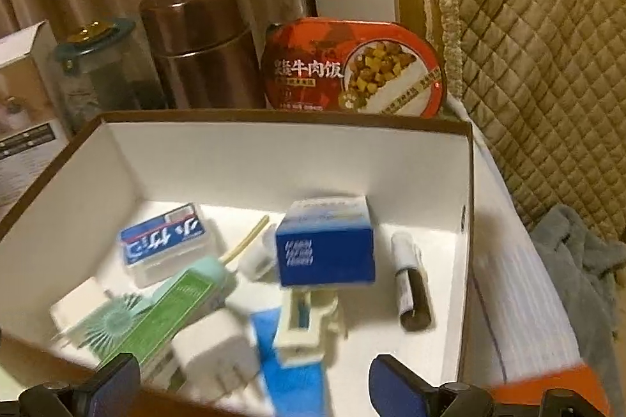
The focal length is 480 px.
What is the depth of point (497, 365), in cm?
31.4
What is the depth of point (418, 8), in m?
0.54
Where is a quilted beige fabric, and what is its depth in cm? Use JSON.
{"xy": [556, 38], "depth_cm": 49.1}
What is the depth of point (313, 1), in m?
1.27
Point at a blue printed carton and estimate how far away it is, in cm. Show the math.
Pixel: (325, 237)
Endpoints: (276, 244), (373, 239)
Span in pixels = √((373 - 276)² + (244 - 239)²) = 97 px
Real span ≈ 6.3 cm
Distance from the camera = focal length × real span / span in pixels = 480 × 6.3 / 97 = 31.2 cm
